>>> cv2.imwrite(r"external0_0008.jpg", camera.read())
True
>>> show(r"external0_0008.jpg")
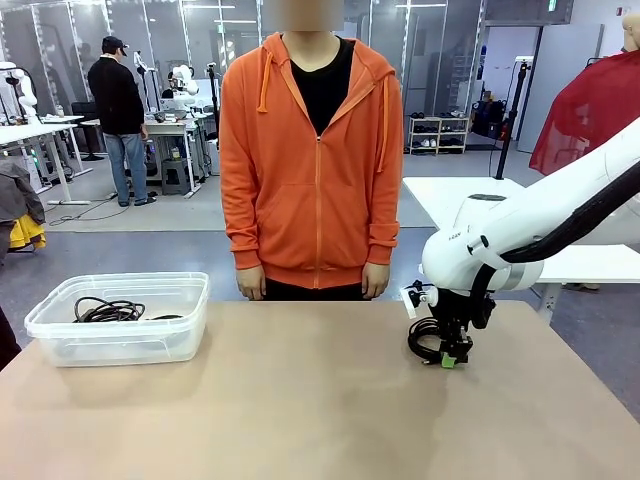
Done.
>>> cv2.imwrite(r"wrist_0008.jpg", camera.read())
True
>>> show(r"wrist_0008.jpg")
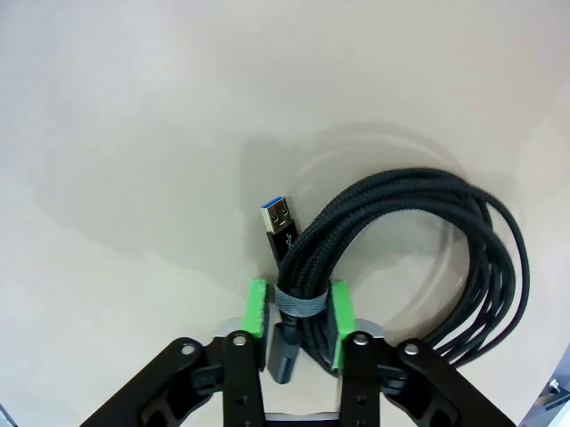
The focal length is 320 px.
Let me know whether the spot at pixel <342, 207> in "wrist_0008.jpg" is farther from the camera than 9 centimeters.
Yes

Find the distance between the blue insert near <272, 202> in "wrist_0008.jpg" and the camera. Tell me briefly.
13.9 centimeters from the camera.

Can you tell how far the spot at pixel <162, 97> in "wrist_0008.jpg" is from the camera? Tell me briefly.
I'd say 13.0 centimeters.

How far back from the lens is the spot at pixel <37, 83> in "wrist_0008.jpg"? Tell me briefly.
It's 12.3 centimeters away.

